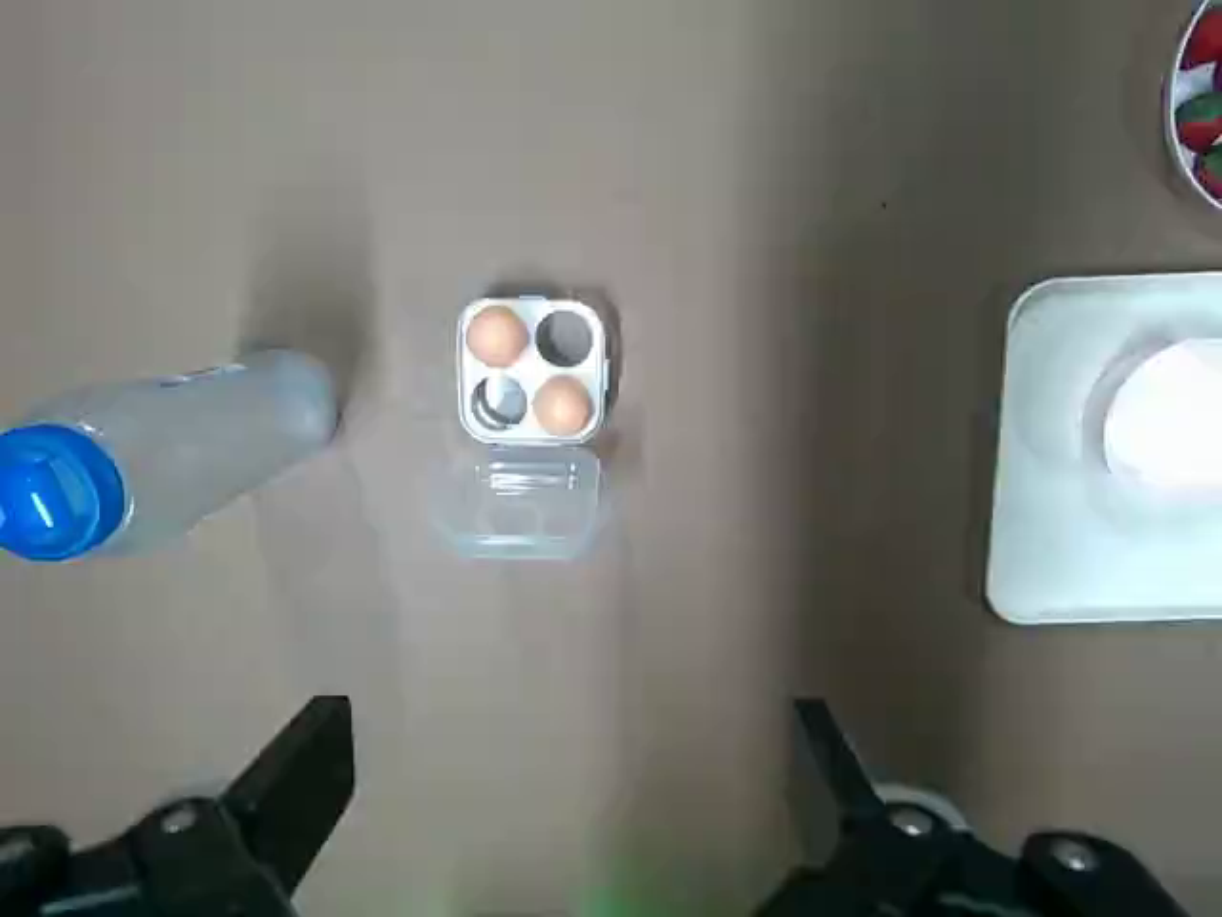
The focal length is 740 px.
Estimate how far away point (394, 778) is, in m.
0.642
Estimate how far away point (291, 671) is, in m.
0.620
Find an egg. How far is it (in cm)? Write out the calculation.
Pixel: (497, 337)
Edge pixels: (476, 316), (516, 356)
Span in pixels = sqrt((516 - 476)^2 + (356 - 316)^2) = 57 px
True span: about 3.8 cm
Distance = focal length * true span / span in pixels = 740 * 3.8 / 57 = 49.3 cm
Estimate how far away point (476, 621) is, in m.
0.604
